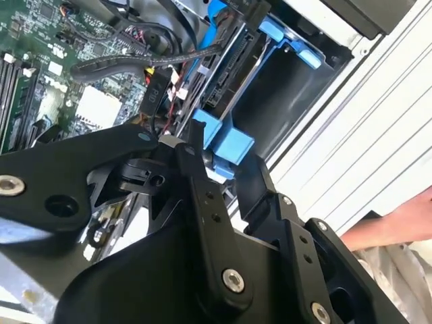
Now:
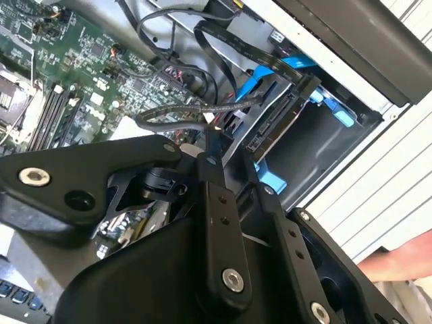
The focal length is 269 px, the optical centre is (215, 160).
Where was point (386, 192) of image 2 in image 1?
[374, 153]
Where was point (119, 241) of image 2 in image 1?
[99, 220]
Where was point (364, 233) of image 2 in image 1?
[353, 197]
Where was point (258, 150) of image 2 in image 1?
[220, 104]
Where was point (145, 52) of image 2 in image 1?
[102, 11]
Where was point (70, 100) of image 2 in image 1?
[24, 70]
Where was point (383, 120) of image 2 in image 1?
[353, 57]
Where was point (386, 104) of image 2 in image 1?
[355, 37]
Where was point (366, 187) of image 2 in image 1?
[352, 149]
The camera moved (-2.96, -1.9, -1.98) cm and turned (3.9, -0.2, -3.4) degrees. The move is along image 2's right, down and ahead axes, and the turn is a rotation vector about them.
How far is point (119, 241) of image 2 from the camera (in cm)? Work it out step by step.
Same point in image 1: (99, 220)
Lens distortion: small
Without the rotation = (99, 220) rotated by (-3.9, 0.2, 3.4) degrees = (94, 232)
Parallax in x = 94 - 119 = -25 px
Pixels from centre = 94 - 215 = -121 px
Depth = (focal length * move right - pixels from centre * move ahead) / parallax = (269 * (-2.96) - (-121) * (-1.98)) / (-25) = (-796.24 - 239.58) / (-25) = -1035.82 / (-25) = 41.4 cm
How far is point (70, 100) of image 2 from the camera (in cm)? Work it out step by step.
Same point in image 1: (24, 70)
Lens distortion: small
Without the rotation = (24, 70) rotated by (-3.9, 0.2, 3.4) degrees = (34, 79)
Parallax in x = 34 - 70 = -36 px
Pixels from centre = 34 - 215 = -181 px
Depth = (focal length * move right - pixels from centre * move ahead) / parallax = (269 * (-2.96) - (-181) * (-1.98)) / (-36) = (-796.24 - 358.38) / (-36) = -1154.62 / (-36) = 32.1 cm
